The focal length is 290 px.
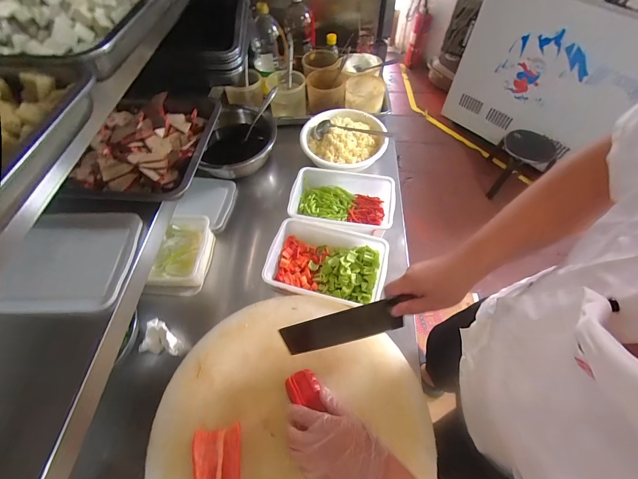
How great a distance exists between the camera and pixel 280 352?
55.2cm

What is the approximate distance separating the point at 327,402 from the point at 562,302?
0.382m

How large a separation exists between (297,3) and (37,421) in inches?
45.60

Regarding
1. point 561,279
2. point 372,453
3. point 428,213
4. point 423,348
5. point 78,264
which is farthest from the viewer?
point 428,213

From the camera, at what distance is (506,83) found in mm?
1739

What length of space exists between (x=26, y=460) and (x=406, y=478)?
52.1 cm

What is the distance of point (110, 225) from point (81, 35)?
285 mm

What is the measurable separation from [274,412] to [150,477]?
21.0cm

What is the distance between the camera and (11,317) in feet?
1.408

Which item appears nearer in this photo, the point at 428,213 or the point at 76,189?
the point at 76,189

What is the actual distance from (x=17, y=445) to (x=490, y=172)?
7.637ft

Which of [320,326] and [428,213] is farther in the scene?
[428,213]

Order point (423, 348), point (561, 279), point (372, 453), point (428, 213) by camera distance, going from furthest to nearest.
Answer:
point (428, 213), point (423, 348), point (372, 453), point (561, 279)

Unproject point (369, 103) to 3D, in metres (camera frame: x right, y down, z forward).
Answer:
(0.166, -0.445, 0.937)

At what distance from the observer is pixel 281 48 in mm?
932

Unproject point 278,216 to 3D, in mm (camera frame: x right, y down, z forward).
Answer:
(-146, -80, 1021)

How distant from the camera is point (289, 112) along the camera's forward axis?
3.239ft

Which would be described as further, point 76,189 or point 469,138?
point 469,138

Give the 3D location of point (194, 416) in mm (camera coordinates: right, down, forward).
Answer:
(-215, 305, 492)

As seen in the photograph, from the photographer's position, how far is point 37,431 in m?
0.415

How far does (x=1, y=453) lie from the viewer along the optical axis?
389 millimetres

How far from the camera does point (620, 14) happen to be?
1.257 meters

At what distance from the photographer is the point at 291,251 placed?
2.282ft
